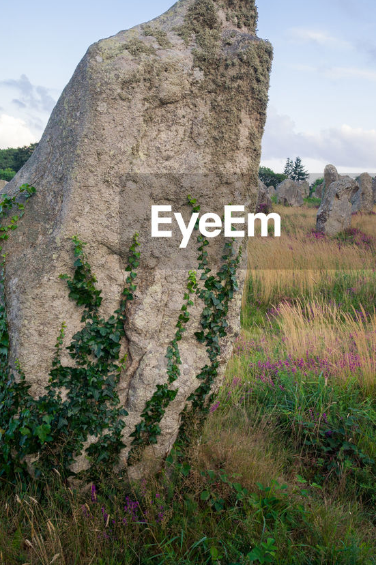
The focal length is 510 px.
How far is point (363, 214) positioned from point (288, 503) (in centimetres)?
2351

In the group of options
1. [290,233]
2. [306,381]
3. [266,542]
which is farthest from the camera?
[290,233]

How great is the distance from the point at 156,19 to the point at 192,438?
9.68ft

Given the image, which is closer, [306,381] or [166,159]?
[166,159]

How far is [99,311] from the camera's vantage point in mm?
3388

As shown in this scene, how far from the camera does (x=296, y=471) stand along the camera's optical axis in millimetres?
3954

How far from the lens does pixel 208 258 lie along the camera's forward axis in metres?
3.57

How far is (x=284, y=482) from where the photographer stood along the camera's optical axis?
348 centimetres

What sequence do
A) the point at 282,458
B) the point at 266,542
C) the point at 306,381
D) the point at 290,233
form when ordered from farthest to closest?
the point at 290,233 → the point at 306,381 → the point at 282,458 → the point at 266,542

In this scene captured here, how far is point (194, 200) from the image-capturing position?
343 cm

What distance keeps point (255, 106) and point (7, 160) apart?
6624 centimetres

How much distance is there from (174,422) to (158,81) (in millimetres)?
2287

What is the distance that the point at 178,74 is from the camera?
10.6ft

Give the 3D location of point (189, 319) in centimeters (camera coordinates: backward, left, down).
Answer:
(-352, -1, 24)

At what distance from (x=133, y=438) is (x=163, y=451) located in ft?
0.87

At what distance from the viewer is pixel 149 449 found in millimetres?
3623

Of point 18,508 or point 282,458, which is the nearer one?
point 18,508

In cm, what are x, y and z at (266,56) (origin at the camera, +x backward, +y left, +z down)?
(-344, -56, -160)

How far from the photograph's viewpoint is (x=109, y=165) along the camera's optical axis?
3.19m

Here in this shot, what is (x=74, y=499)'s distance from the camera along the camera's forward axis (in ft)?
10.8

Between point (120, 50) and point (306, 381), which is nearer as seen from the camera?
point (120, 50)

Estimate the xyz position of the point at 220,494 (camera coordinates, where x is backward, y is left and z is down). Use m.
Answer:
(-3.42, -0.21, 1.33)

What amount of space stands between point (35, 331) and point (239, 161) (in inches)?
69.2
